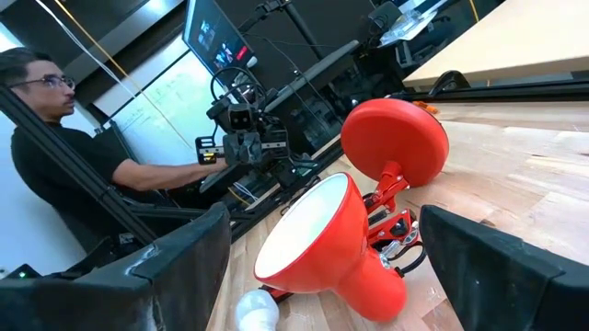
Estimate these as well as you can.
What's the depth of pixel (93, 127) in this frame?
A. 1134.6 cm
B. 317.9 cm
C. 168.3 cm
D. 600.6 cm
B.
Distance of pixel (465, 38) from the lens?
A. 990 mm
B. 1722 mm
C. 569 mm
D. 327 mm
A.
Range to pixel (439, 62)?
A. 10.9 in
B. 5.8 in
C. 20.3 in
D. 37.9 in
D.
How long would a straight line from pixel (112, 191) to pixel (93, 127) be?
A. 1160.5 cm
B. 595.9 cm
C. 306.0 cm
C.
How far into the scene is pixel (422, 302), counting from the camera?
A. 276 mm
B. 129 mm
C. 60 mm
A.
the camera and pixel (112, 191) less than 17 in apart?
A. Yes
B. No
B.
